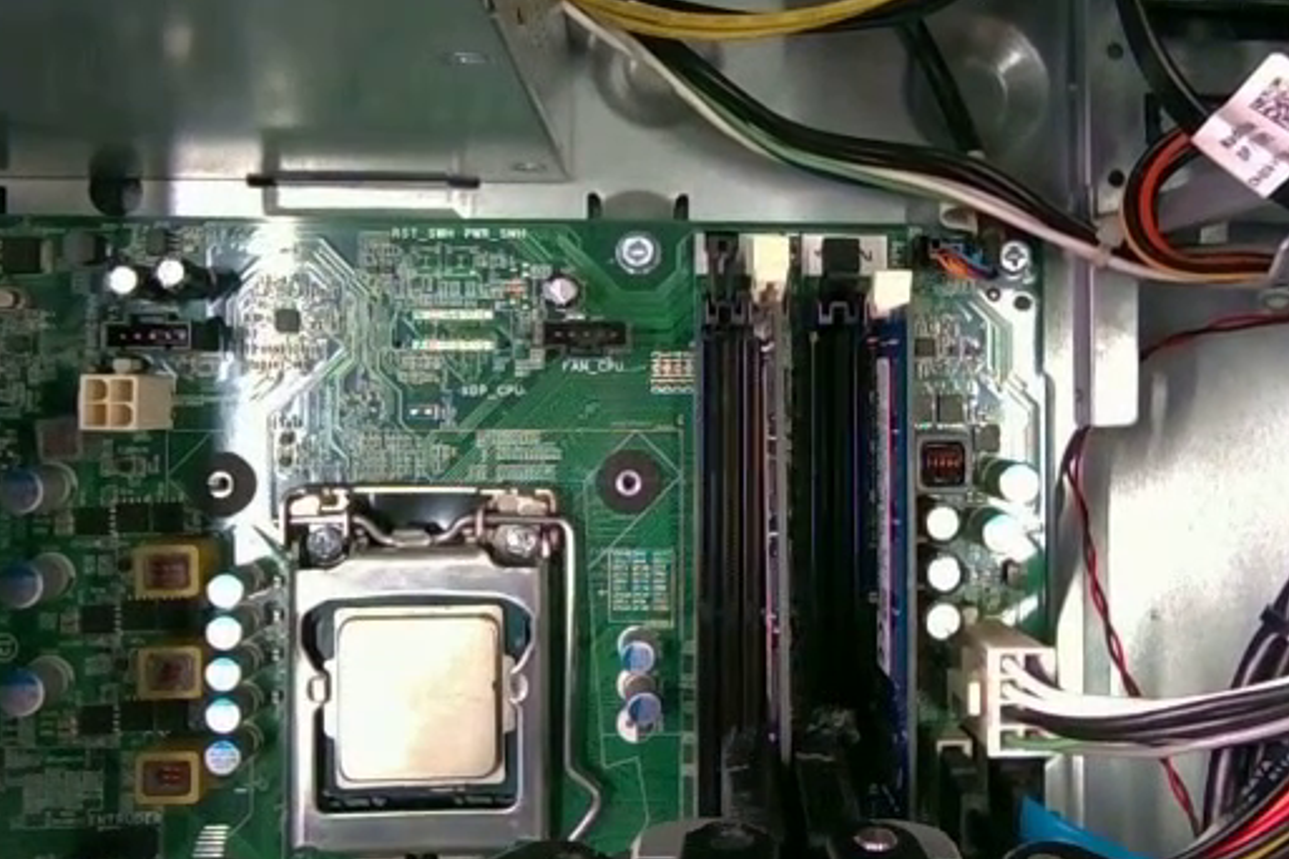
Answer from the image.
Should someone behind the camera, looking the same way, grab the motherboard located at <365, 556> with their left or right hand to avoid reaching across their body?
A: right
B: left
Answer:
B
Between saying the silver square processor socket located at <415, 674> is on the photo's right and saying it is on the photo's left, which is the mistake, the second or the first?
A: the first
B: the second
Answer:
A
